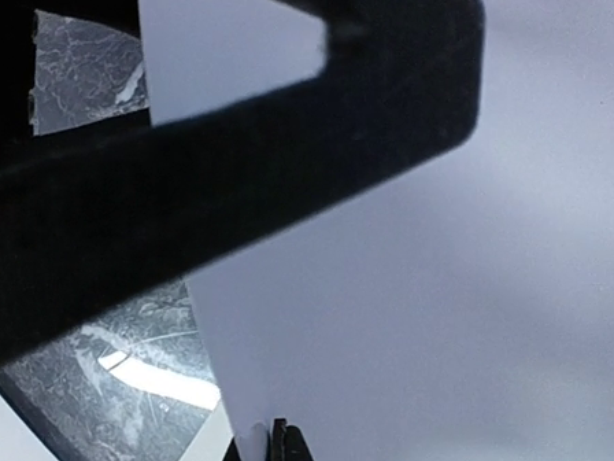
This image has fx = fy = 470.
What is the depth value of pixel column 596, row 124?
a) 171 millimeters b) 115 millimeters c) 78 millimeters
b
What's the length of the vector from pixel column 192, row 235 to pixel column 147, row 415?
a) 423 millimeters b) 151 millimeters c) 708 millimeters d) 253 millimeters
b
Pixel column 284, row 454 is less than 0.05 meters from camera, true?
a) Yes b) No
b
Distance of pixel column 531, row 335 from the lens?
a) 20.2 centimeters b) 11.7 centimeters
b
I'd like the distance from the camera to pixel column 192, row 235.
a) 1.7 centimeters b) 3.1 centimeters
b
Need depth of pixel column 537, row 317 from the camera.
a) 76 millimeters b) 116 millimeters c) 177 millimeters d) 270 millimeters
b
